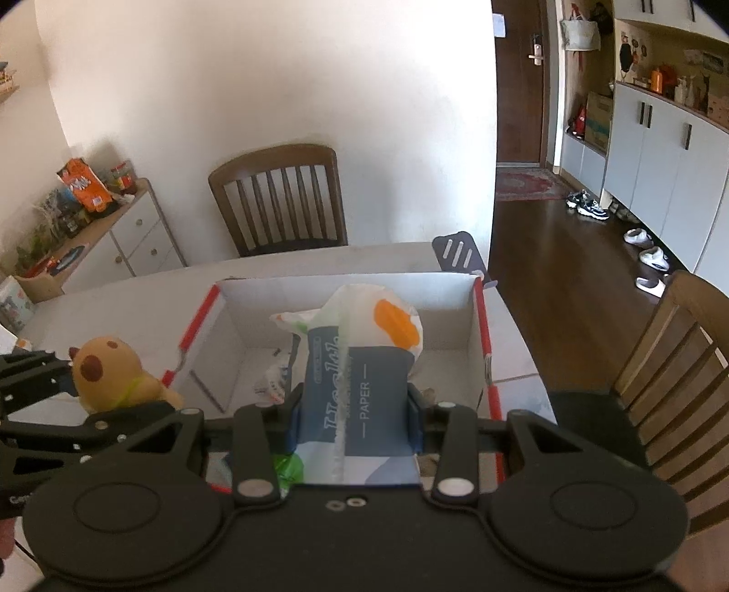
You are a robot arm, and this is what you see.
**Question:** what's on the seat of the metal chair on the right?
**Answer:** that chair is wooden, and its dark seat looks empty

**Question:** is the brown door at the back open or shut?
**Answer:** it looks shut

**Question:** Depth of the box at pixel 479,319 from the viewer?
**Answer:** ~26.9 cm

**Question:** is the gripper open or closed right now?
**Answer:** it's closed around a plastic package with a dark label.

